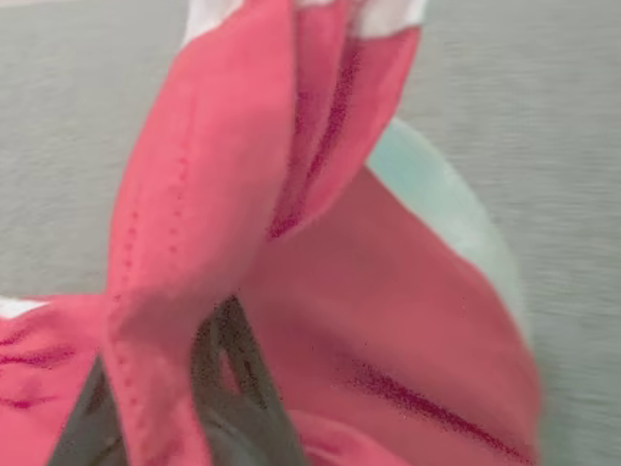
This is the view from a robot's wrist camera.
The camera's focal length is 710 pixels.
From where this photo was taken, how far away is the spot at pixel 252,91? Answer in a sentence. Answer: The estimated depth of the spot at pixel 252,91 from the camera is 8.2 centimeters.
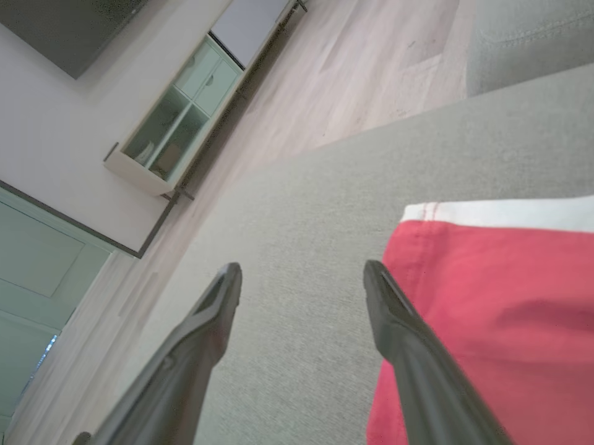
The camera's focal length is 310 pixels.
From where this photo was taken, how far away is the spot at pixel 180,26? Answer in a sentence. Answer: The estimated depth of the spot at pixel 180,26 from the camera is 228.8 centimeters.
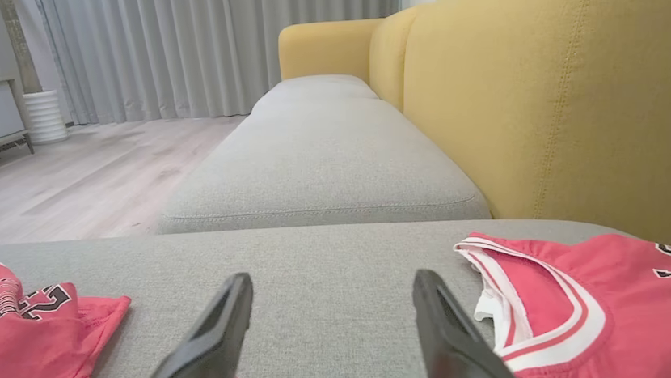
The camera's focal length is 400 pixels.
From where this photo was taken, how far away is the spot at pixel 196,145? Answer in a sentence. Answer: The estimated depth of the spot at pixel 196,145 from the camera is 266.4 centimeters.
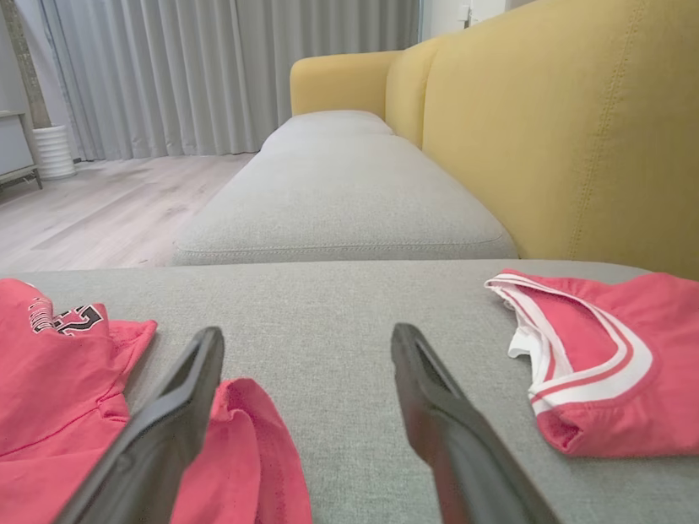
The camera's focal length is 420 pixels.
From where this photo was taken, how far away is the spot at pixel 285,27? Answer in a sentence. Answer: The estimated depth of the spot at pixel 285,27 from the camera is 339.6 centimeters.
